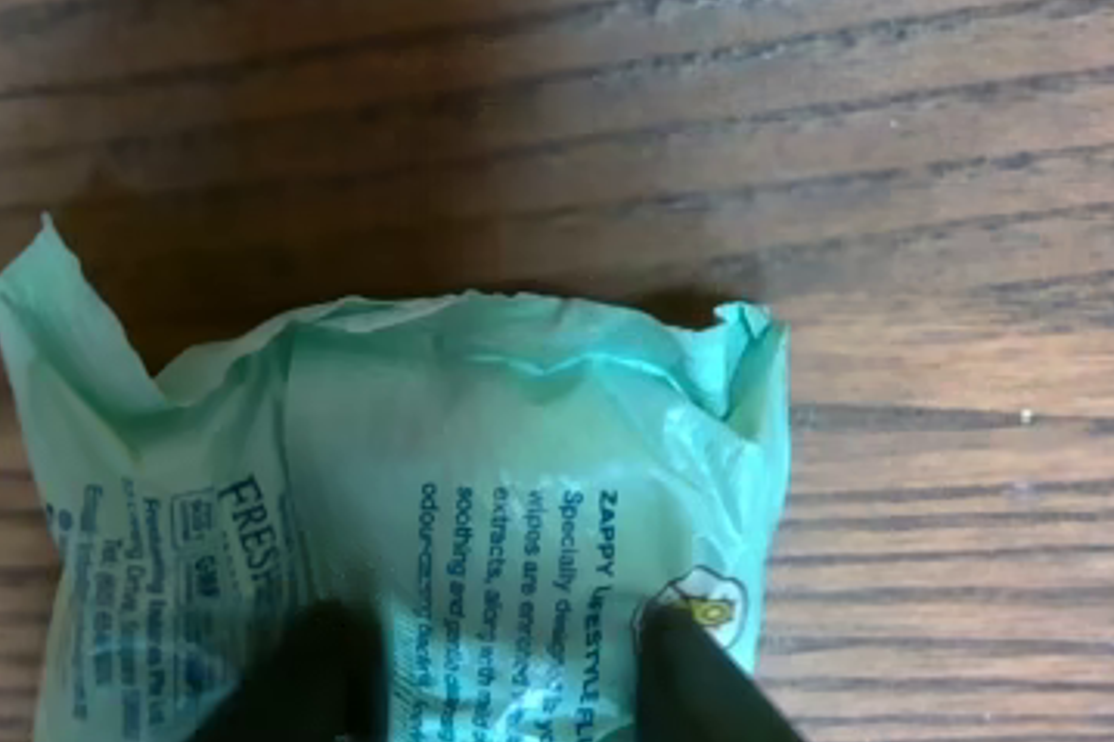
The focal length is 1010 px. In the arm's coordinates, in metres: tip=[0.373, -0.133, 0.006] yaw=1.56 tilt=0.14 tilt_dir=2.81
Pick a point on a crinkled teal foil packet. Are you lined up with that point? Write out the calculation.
Crinkled teal foil packet: pixel (488, 464)
Spot straight below the gripper: (487, 653)
Gap right in the picture ≈ 0.001 m
Gap up in the picture ≈ 0.020 m
Picture right, in the arm's axes = (cos(yaw), sin(yaw)) = (cos(1.56), sin(1.56)) = (0.011, 1.000)
Picture up, in the arm's axes = (-sin(yaw), cos(yaw)) = (-1.000, 0.011)
Move = gap right × picture right + gap up × picture up = 0.001 × (0.011, 1.000) + 0.020 × (-1.000, 0.011) = (-0.020, 0.001) m
Goal = tip + move = (0.373, -0.133) + (-0.020, 0.001) = (0.353, -0.132) m
Distance to move = √((-0.020)² + 0.001²) = 0.02002 m
Lined up (within 0.02 m)? 0.02002 ≥ 0.02, so no
